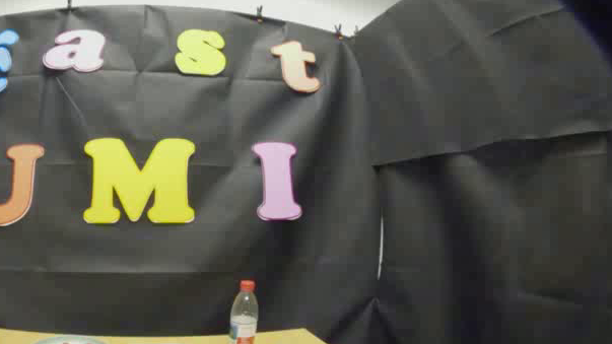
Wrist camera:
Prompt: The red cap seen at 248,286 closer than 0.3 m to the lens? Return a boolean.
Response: false

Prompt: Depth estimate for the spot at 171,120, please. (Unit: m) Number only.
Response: 1.049

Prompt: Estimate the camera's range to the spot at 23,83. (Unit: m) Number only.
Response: 0.825

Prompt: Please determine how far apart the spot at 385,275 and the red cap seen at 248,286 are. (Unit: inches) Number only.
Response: 27.2

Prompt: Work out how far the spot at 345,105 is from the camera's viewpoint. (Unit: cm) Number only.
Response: 135.7

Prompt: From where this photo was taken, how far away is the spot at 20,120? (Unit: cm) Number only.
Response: 79.7

